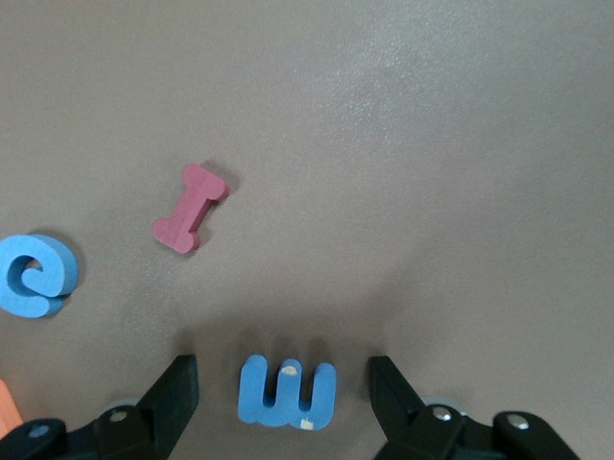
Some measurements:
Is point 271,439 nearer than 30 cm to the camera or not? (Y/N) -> Y.
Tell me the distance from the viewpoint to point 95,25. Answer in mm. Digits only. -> 145
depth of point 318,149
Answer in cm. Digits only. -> 14.3
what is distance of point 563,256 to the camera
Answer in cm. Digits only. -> 14.1
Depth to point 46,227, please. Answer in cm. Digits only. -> 15.0
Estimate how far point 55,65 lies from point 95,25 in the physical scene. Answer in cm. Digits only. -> 2.3
